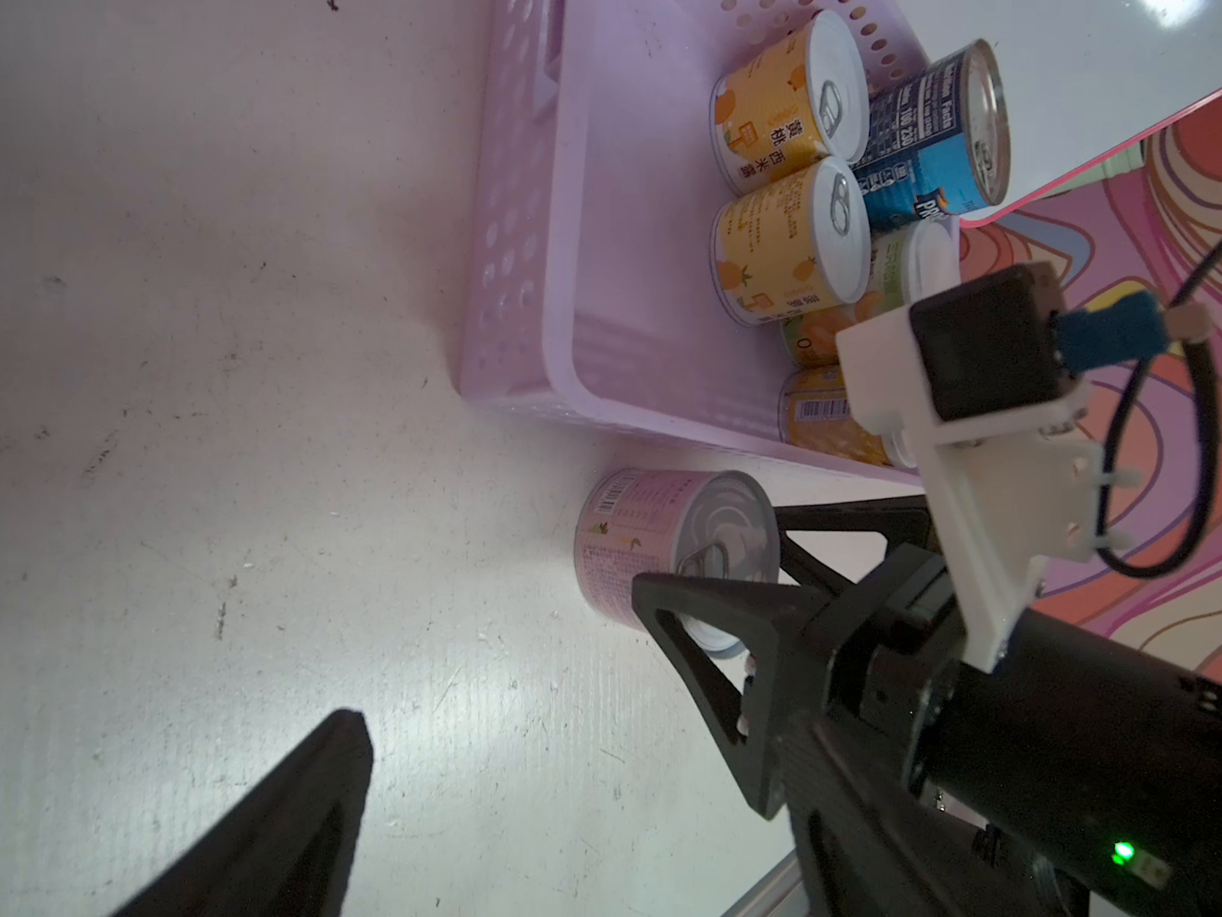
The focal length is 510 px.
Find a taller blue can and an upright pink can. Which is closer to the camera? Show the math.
Taller blue can: pixel (925, 143), depth ~ 29.2 cm
Upright pink can: pixel (638, 540), depth ~ 21.5 cm
Comparison: 21.5 < 29.2
Answer: upright pink can
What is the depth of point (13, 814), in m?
0.13
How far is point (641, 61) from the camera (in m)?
0.28
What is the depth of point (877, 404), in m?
0.15
